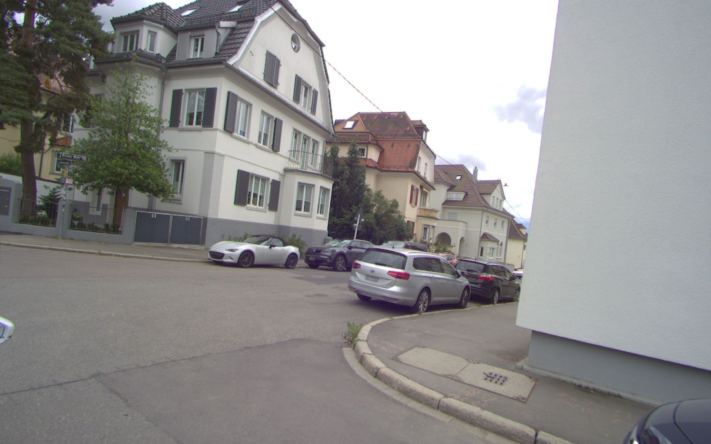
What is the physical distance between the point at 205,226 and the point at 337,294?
373 inches

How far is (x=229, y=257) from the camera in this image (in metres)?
12.7

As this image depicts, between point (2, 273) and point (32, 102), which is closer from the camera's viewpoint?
point (2, 273)

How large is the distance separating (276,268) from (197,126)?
10.3 meters

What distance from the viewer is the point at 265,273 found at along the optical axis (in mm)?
11984

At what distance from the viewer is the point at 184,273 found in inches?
386

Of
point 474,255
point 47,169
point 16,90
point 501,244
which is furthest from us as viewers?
point 501,244

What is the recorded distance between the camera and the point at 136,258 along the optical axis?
1204 centimetres

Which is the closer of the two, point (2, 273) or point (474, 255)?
point (2, 273)

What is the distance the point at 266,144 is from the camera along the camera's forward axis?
67.5 feet

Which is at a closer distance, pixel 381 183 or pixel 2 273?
pixel 2 273

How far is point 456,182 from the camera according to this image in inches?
2235

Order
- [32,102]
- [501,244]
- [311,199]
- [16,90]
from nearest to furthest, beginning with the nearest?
[16,90] < [32,102] < [311,199] < [501,244]

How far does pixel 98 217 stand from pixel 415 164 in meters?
24.6

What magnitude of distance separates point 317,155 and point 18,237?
1641cm

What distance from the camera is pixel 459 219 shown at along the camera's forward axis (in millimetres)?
52786

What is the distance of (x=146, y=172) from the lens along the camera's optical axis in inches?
545

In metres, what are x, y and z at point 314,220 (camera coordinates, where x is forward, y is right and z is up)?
(22.20, -2.60, 0.69)

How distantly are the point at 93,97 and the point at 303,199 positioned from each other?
11.1 m

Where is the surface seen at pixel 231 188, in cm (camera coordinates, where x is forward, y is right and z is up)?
(1796, -617, 207)

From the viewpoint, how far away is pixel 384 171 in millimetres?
34018

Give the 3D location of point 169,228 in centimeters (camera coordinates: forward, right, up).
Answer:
(1539, -789, 16)

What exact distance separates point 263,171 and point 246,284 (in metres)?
11.8
